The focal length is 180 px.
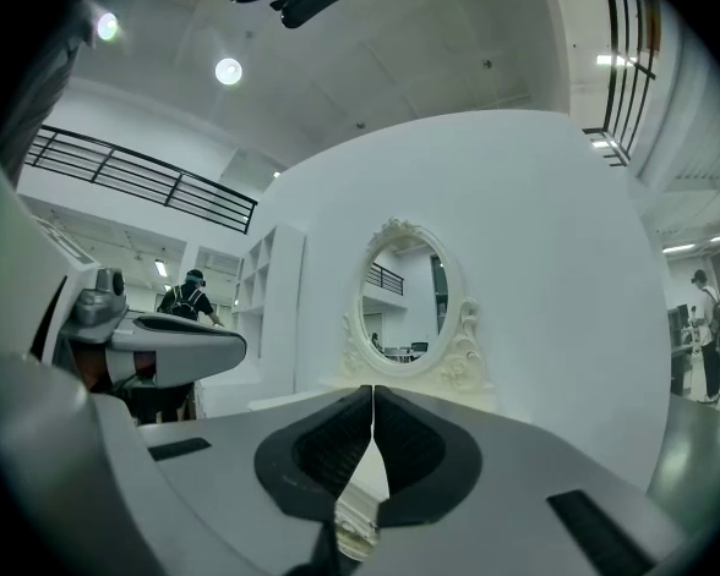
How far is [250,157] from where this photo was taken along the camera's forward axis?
3568 mm

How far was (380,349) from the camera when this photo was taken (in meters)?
0.770

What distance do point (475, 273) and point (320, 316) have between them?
83.6 centimetres

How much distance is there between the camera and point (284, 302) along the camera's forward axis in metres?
1.206

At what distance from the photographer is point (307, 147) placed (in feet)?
13.613

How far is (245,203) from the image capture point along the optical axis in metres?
3.122

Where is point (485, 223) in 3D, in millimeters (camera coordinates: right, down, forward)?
(464, -248, 582)

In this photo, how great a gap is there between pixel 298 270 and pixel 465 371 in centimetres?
121.5

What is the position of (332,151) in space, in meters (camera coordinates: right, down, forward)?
(-0.294, -1.393, 1.634)

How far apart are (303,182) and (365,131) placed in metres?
3.134

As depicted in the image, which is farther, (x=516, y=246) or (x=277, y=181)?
(x=277, y=181)

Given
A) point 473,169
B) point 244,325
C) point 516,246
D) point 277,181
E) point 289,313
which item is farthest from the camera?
point 277,181

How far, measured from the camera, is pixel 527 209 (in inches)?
19.23

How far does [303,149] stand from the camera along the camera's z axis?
4.062 metres

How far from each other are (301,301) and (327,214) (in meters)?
0.655

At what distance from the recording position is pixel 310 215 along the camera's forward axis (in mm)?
1483

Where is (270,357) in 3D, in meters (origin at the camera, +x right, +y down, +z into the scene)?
(-0.566, 0.430, 1.048)

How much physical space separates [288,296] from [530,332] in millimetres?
1298

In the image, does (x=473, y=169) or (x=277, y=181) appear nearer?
(x=473, y=169)

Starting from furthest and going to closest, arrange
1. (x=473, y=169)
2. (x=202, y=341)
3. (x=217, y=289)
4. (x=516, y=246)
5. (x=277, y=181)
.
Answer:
(x=217, y=289) > (x=277, y=181) > (x=473, y=169) > (x=516, y=246) > (x=202, y=341)

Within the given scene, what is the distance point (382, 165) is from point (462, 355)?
3.795 feet

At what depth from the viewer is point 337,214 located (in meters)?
1.214
